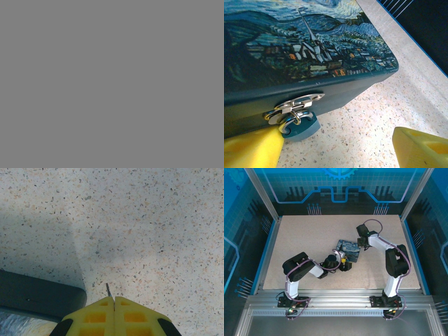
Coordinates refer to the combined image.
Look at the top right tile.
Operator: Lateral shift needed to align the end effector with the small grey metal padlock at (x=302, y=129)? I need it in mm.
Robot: Something like 24 millimetres left.
